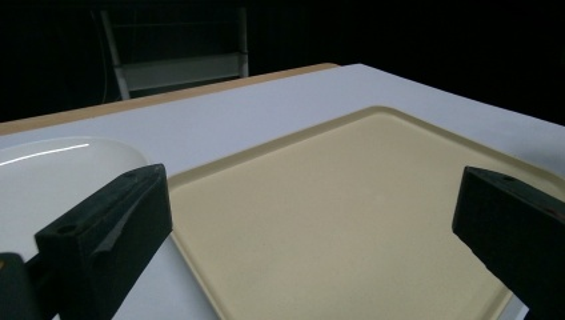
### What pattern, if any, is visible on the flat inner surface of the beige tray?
None; it is plain

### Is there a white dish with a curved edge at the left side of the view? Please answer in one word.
Yes

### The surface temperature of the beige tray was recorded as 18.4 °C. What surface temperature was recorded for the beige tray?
18.4 °C

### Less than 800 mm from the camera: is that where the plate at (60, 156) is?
yes

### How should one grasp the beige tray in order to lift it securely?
By its raised rim, keeping it level

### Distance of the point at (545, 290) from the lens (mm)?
The point at (545, 290) sits about 64 mm away.

